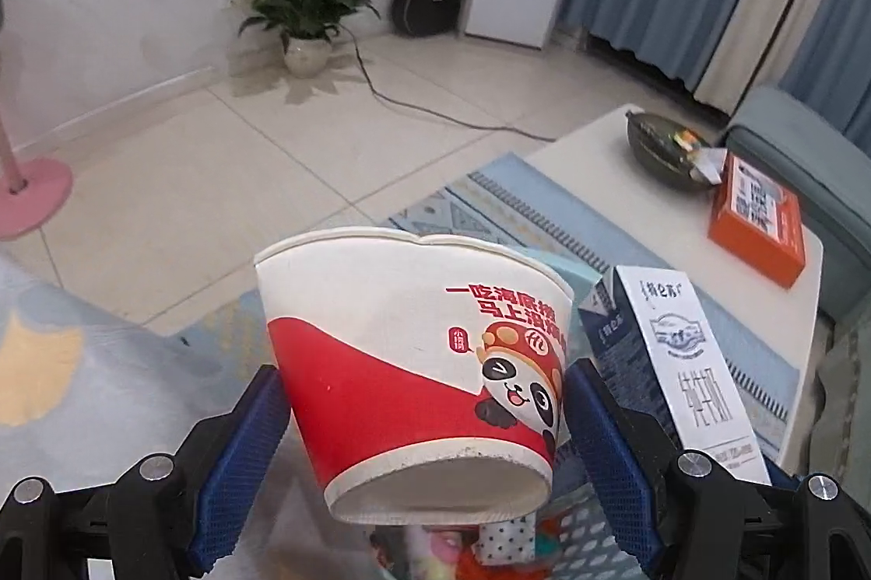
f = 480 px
Width-wise, the red-and-white cup comes in at 0.066 m.
Along the camera's viewing axis, the red-and-white cup is 0.096 m out.
